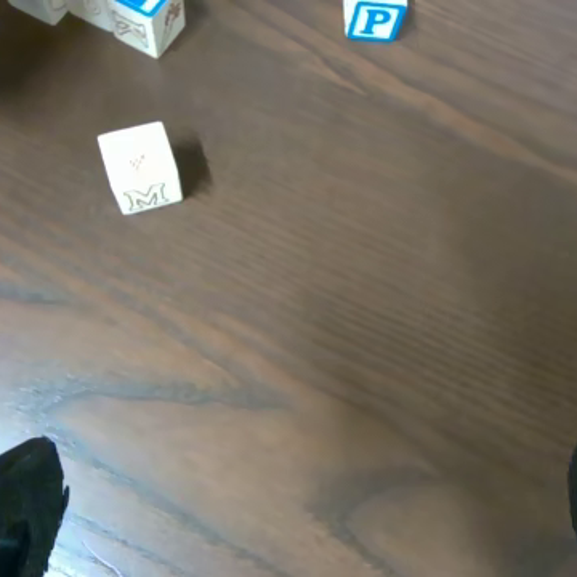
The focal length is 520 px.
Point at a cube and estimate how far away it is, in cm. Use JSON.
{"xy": [154, 31], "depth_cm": 27.1}
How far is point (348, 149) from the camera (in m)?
0.289
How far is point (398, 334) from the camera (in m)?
0.262
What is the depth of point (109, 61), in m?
0.283
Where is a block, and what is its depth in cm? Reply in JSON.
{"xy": [137, 149], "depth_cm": 23.9}
